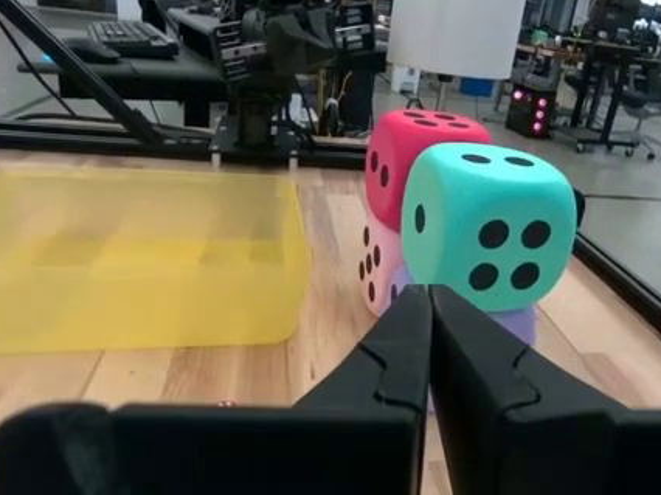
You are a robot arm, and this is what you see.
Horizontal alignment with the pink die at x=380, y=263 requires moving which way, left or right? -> left
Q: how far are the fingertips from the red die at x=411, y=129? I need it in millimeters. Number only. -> 249
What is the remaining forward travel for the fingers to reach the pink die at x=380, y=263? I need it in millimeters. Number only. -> 243
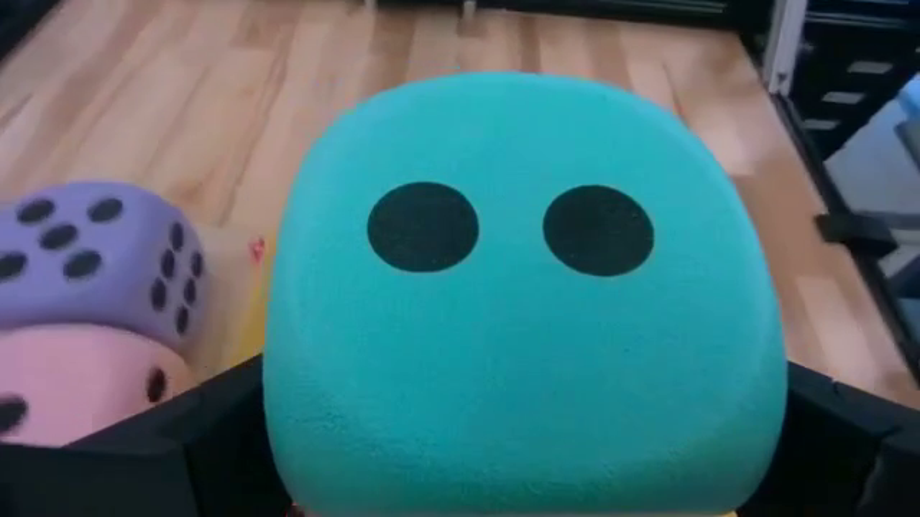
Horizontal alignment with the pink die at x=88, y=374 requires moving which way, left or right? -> left
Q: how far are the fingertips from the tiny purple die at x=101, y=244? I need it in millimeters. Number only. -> 225
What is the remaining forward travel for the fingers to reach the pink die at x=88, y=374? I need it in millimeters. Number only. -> 71
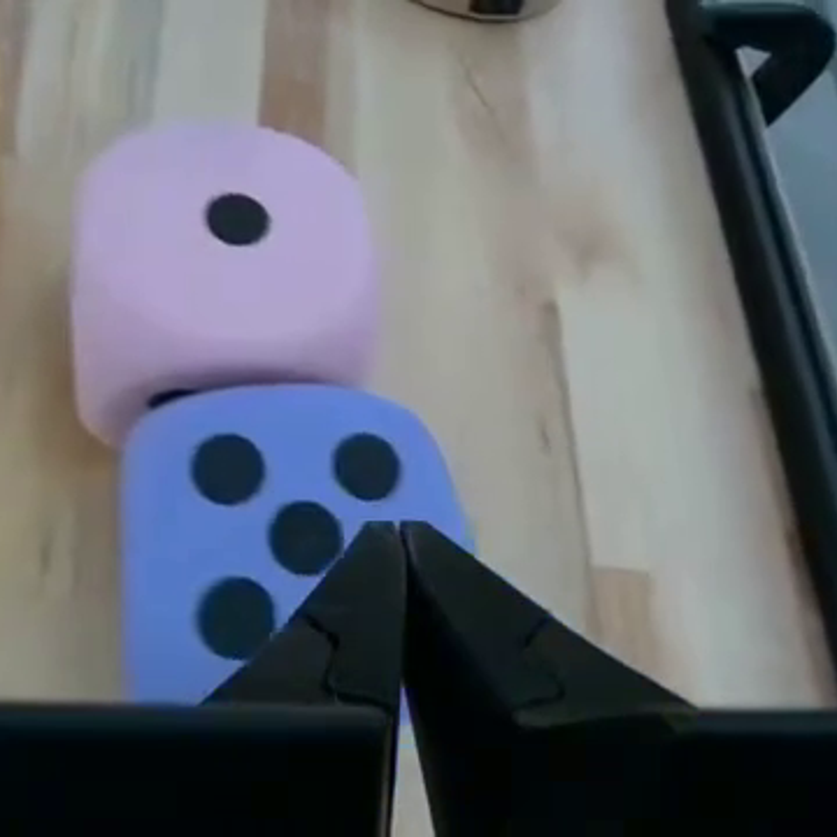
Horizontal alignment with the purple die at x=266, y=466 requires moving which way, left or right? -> left
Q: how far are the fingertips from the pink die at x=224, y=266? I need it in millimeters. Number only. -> 107
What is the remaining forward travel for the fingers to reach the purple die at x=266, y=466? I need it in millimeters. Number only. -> 62
